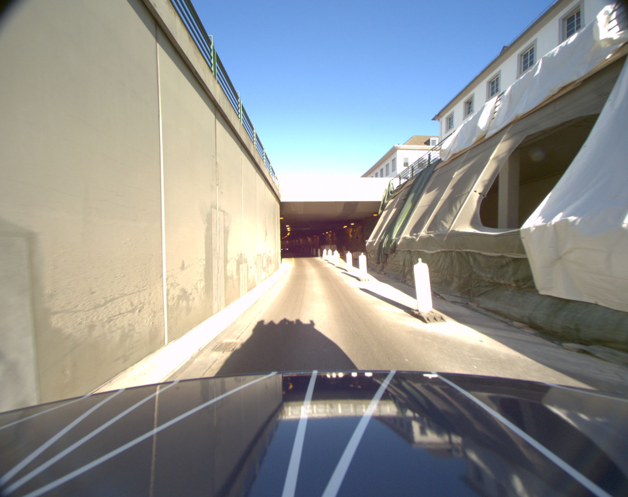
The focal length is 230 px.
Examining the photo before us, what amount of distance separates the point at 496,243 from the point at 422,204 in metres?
6.00

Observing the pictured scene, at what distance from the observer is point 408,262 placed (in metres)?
9.81

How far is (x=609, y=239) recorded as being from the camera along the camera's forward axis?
2.92 meters

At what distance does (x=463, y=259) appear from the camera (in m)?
6.20

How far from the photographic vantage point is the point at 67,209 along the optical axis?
2.24m

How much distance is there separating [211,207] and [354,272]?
11.0 m

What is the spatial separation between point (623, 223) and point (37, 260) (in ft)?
20.7

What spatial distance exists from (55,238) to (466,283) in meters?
7.68

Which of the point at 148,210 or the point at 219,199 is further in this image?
the point at 219,199

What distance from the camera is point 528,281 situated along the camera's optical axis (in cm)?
424

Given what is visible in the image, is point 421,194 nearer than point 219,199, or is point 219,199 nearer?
point 219,199

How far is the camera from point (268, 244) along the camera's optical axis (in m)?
12.4

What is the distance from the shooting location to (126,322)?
2.90 metres

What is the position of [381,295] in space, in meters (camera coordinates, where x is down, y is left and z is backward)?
(1.67, -2.39, -8.15)

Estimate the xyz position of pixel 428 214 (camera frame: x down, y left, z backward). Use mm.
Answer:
(-1364, -4612, -9273)

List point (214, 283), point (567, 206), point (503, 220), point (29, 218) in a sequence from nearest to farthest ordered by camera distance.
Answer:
point (29, 218)
point (567, 206)
point (214, 283)
point (503, 220)

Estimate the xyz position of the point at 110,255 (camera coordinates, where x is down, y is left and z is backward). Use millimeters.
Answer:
(81, 2355, -2686)

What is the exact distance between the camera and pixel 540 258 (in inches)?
150

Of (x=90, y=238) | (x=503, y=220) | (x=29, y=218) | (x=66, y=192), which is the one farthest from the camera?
(x=503, y=220)

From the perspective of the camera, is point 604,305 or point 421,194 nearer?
point 604,305

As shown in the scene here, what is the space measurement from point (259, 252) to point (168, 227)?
6.27 metres

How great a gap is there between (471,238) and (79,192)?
7.03 m

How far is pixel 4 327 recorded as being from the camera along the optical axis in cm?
176
